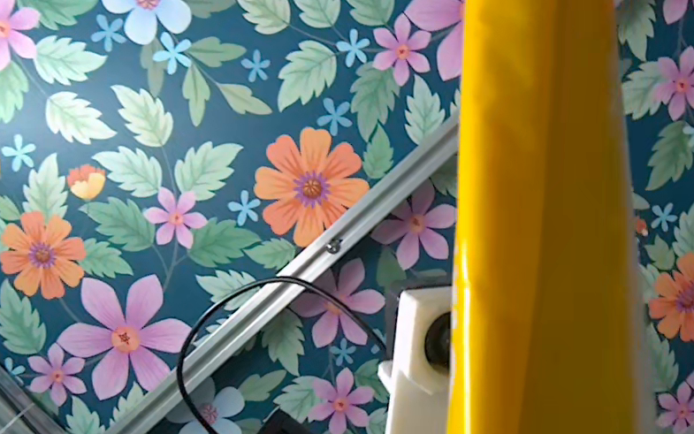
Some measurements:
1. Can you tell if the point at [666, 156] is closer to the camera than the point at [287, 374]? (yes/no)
Yes.
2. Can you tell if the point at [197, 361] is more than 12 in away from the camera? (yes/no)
Yes.
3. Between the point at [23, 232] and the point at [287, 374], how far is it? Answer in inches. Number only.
12.3
